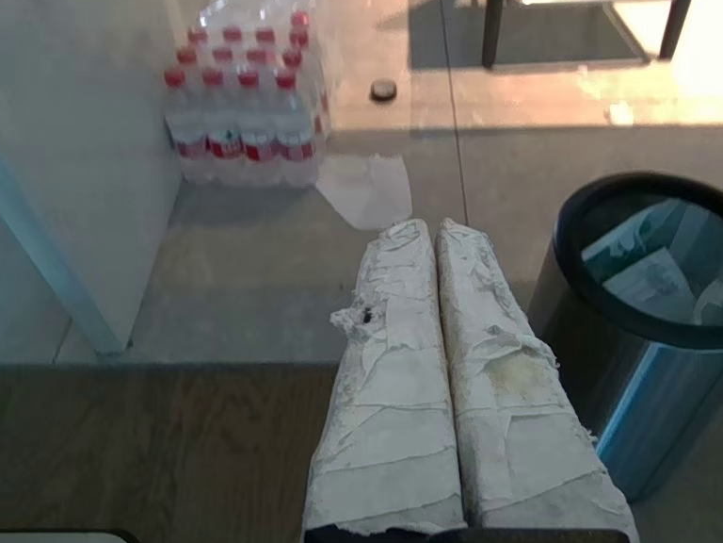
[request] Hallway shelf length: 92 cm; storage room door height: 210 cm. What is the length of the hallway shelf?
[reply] 92 cm
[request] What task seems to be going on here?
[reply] The gripper seems to be reaching toward a piece of white paper or similar litter on the floor, perhaps to pick it up.
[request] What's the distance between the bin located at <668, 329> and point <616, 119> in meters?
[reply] roughly 0.86 m
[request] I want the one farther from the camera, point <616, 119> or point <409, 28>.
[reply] point <409, 28>
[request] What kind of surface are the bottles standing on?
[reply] A tiled floor indoors
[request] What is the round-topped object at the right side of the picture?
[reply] It is a trash bin with a black rim.
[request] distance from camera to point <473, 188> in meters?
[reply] roughly 1.11 m
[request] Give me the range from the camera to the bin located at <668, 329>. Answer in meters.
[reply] roughly 0.50 m
